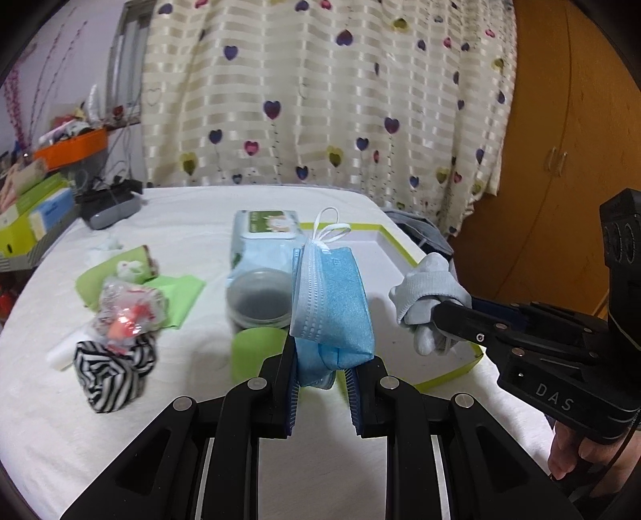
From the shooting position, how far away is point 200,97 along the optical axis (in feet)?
1.658

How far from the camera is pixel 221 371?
0.668 feet

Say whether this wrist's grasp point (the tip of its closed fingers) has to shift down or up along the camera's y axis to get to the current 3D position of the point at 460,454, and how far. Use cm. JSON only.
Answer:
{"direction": "down", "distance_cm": 1.6}

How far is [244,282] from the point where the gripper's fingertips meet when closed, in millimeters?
117

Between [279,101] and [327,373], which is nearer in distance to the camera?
[327,373]

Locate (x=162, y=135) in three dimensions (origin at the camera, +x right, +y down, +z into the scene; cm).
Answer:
(-43.5, -37.7, 50.4)

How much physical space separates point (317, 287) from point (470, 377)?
0.243 m

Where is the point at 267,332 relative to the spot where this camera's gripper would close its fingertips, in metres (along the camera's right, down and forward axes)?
(-0.040, 0.011, 0.049)

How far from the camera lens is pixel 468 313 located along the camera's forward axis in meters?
0.126

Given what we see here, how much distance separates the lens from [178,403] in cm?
6.3

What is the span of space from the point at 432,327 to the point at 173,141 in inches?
29.76

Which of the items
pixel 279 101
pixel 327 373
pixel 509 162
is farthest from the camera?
pixel 509 162

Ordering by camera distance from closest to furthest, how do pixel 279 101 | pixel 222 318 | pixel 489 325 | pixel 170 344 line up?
pixel 489 325 < pixel 170 344 < pixel 222 318 < pixel 279 101

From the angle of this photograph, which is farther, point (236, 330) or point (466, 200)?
point (466, 200)

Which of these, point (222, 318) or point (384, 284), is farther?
point (384, 284)

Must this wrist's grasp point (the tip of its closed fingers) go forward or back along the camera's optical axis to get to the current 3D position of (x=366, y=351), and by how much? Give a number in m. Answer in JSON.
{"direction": "back", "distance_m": 0.045}

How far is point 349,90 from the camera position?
0.617 metres

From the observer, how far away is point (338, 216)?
49.8 centimetres

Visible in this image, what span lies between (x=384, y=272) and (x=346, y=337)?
0.292m

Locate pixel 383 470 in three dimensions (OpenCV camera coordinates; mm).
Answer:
(51, 161, 147)

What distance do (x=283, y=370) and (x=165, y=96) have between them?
727 millimetres

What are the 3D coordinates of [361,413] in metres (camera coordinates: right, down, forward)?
(0.013, 0.045, 0.069)

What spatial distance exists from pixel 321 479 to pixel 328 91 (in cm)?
86.6

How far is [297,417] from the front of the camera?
0.181 m

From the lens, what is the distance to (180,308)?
0.247 metres

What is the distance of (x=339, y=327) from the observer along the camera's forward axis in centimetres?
8.5

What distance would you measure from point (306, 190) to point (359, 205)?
138 millimetres
